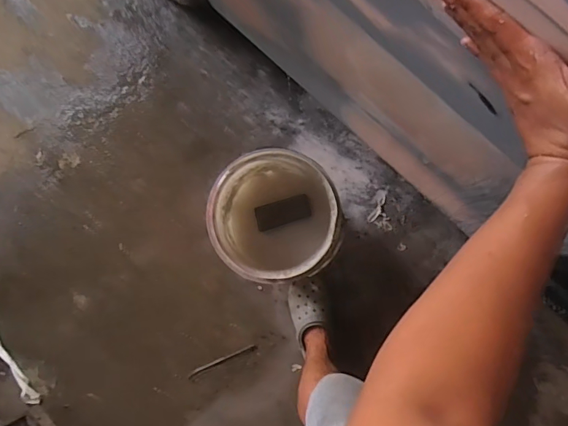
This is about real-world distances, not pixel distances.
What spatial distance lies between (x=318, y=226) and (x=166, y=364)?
60.3cm

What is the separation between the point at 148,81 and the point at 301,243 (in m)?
0.670

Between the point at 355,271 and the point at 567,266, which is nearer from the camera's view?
the point at 567,266

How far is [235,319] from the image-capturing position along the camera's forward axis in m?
1.290

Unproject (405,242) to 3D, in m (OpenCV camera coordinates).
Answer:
(0.348, 0.085, 1.279)

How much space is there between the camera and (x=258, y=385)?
4.190 ft

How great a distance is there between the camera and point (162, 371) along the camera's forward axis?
130.4cm

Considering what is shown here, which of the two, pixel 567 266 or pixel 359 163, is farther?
pixel 359 163

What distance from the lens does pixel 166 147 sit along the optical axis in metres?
1.334

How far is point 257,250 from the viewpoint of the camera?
119.8 centimetres

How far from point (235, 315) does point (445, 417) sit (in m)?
1.050

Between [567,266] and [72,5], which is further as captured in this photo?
[72,5]

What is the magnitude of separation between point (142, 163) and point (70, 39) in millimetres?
445

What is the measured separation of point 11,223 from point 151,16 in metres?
0.754

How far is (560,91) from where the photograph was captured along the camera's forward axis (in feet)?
1.095

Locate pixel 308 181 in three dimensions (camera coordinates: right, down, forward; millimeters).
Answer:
(65, -83, 1177)

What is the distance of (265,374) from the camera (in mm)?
1278

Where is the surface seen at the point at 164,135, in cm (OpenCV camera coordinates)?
(-35.5, -22.9, 133.2)

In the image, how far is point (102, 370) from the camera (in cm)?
135.0

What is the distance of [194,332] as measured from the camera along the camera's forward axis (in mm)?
1290

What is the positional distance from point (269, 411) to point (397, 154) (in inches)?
32.40
